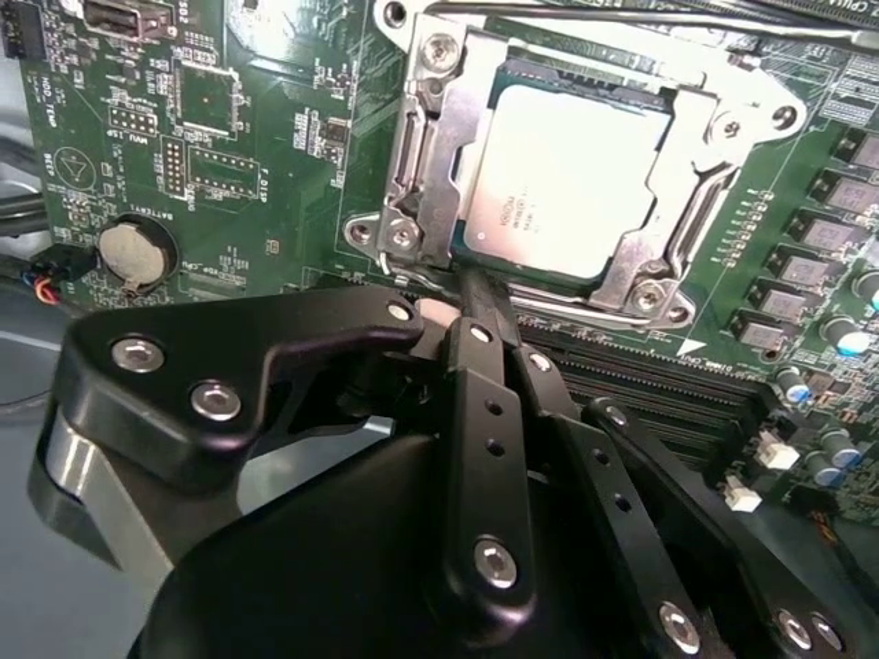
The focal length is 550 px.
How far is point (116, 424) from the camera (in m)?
0.065
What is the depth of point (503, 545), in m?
0.065
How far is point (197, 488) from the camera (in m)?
0.067
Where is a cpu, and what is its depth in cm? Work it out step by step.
Pixel: (563, 170)
Endpoints: (541, 269), (578, 96)
Size in the image = sqrt((578 - 541)^2 + (269 - 96)^2) = 177 px
True size: about 4.4 cm
Distance from the camera = focal length * true size / size in the image = 550 * 4.4 / 177 = 13.7 cm
